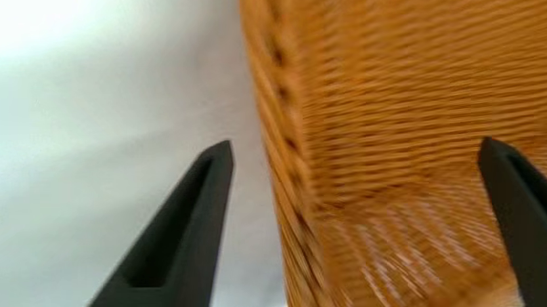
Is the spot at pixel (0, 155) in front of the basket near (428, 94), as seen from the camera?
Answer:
Yes
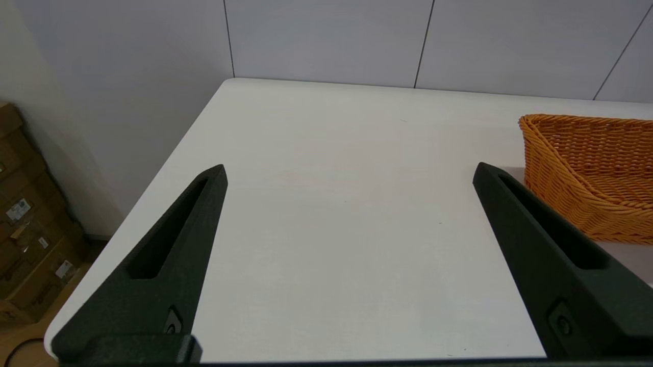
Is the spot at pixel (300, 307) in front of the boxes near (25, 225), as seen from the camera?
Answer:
Yes
